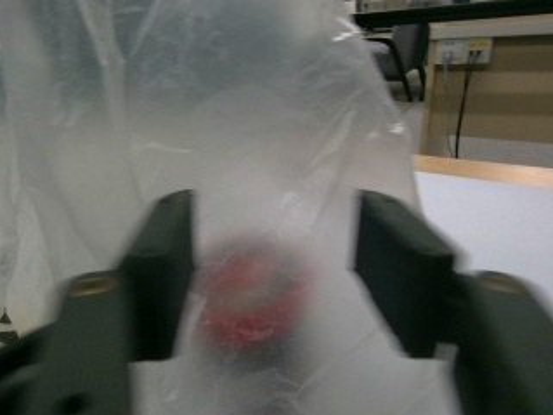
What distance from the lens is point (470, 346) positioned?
65 millimetres

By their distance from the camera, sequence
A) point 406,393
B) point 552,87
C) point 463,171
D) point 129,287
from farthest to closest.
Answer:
point 552,87, point 463,171, point 406,393, point 129,287

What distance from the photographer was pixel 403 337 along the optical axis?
0.083 meters

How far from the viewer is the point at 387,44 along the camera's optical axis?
3214 mm

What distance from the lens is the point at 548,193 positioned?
1.217 ft

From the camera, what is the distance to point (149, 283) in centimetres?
7.2

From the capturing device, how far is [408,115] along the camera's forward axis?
284.3 centimetres

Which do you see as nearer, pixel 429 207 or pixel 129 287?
pixel 129 287

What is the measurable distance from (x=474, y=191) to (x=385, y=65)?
3054mm

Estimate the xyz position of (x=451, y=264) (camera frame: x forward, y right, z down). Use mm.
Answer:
(76, 34, 11)

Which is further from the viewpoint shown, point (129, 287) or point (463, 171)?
point (463, 171)

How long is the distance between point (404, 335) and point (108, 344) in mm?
60

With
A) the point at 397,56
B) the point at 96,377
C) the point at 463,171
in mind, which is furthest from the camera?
the point at 397,56

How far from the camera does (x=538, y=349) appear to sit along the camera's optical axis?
5.6 centimetres

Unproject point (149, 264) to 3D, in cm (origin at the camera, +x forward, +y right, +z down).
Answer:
(7.1, -2.5, 1.1)

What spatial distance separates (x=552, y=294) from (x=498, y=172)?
9.39 inches

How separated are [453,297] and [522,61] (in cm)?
151.5

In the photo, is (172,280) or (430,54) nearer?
(172,280)

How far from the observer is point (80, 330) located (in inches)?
2.16

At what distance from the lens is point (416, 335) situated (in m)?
0.080

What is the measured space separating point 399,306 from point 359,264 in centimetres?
2.5

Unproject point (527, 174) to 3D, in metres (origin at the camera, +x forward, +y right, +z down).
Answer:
(0.450, 0.289, -0.038)

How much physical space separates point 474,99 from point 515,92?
12.4 cm
